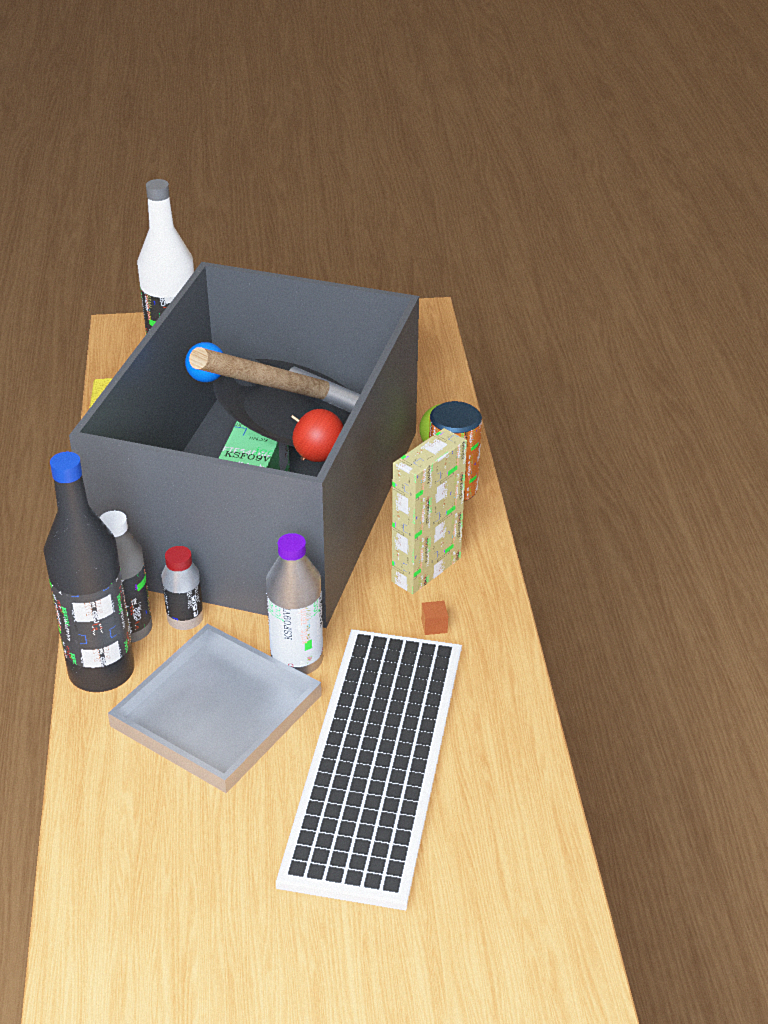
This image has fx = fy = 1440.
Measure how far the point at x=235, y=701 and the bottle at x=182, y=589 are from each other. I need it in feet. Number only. 0.5
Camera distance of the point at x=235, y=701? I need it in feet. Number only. 5.3
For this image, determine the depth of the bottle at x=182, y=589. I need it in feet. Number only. 5.4
